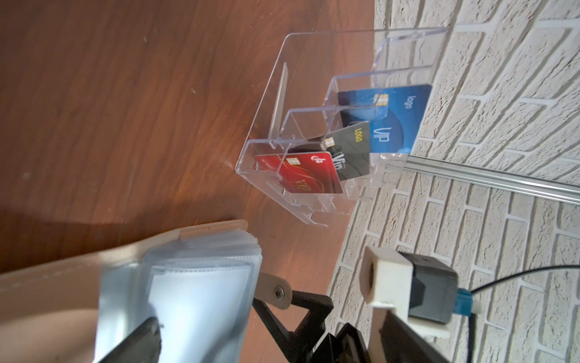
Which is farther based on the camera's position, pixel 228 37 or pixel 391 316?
pixel 228 37

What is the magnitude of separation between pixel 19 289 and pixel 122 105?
0.066m

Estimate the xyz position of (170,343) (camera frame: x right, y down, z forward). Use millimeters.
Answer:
(-54, 68, 93)

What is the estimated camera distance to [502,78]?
17.56 inches

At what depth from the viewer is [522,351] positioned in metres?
0.560

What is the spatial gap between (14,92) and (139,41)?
0.042 m

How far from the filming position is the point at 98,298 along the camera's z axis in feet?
0.282

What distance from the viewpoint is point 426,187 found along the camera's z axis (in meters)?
0.753

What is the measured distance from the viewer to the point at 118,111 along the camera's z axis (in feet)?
0.267

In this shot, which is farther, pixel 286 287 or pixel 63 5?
pixel 286 287

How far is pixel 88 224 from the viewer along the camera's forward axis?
0.258 feet

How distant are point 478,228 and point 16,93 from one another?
34.63 inches

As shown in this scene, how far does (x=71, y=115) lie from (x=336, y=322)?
773 millimetres

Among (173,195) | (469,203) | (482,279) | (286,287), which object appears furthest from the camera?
(469,203)

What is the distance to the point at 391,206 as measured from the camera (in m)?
0.762

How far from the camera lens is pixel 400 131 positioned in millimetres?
177

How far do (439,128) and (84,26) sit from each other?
710 millimetres

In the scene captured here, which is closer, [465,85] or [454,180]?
[465,85]

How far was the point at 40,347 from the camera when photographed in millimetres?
71

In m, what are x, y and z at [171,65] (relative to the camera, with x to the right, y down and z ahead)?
(-0.052, -0.047, 0.097)

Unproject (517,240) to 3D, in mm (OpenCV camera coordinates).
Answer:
(602, 149, 645)

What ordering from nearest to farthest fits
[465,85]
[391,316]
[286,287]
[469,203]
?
[391,316] < [286,287] < [465,85] < [469,203]

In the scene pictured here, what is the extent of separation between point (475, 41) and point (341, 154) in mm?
404
